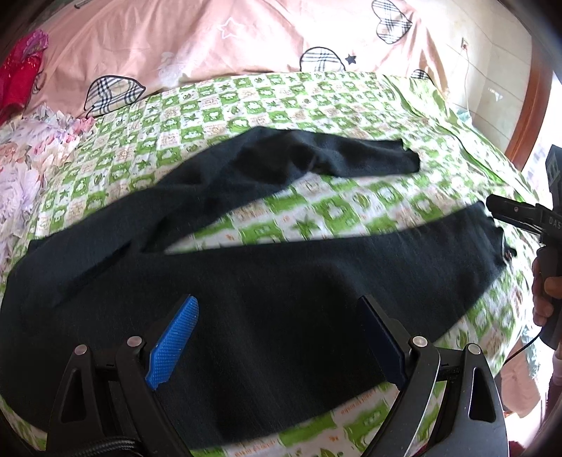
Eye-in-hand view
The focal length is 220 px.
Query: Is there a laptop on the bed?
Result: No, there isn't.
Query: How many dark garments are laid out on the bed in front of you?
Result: There is one dark garment on the bed.
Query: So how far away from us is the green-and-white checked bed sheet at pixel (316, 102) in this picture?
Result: 40.3 centimeters.
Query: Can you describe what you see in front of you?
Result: A dark garment is spread out on a bed with a green-and-white patterned sheet, with pink bedding behind it and black gripper jaws in the foreground.
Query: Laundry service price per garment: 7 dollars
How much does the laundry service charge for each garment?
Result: It charges 7 dollars per garment.
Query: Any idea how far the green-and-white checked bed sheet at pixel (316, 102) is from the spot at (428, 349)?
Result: 48.2 centimeters.
